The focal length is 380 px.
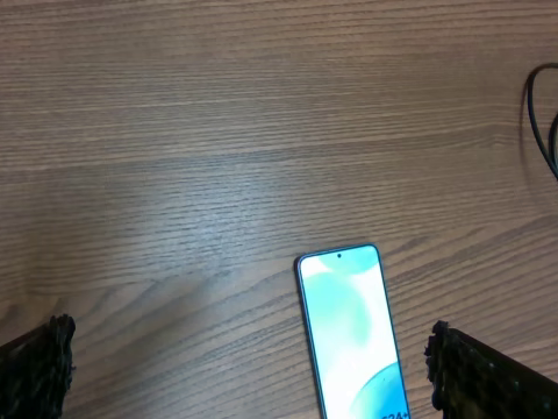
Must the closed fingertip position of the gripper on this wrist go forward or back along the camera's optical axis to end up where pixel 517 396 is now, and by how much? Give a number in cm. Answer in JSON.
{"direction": "back", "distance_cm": 2.6}

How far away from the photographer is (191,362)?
27.5cm

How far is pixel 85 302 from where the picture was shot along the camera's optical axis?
257 mm

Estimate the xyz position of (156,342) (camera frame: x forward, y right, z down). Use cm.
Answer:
(26.9, -8.9, 9.7)

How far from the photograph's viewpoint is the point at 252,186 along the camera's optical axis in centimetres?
31.0

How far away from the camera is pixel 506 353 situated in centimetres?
37.2

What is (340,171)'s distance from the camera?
0.34 m

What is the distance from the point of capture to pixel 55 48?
273mm

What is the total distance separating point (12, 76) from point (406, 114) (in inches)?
13.19

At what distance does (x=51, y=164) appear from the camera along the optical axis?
0.26 metres

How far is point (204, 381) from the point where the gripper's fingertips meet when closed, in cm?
21.0

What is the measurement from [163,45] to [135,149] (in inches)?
3.56

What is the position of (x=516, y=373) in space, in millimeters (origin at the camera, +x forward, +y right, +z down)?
(71, 43, 30)

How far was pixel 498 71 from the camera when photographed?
0.42m

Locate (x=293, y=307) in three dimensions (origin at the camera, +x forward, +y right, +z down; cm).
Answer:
(30.7, 1.1, 8.0)

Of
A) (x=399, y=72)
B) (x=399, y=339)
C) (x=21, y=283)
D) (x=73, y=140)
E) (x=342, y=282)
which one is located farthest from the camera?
(x=399, y=72)

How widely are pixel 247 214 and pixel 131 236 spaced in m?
0.09

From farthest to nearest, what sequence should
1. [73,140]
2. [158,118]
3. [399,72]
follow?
1. [399,72]
2. [158,118]
3. [73,140]

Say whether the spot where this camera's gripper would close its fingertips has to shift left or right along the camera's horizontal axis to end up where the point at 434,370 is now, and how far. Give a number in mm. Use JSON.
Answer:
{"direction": "right", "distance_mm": 47}

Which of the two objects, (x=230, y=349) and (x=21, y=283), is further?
(x=230, y=349)

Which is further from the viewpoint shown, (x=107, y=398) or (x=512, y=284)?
(x=512, y=284)

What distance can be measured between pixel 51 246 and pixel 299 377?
21.1 centimetres

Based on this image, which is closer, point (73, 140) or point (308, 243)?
point (73, 140)

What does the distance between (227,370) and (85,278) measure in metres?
0.12

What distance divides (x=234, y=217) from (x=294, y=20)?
190mm

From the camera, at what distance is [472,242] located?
377 mm

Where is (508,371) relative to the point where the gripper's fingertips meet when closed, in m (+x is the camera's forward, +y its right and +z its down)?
(-0.023, 0.049, -0.004)
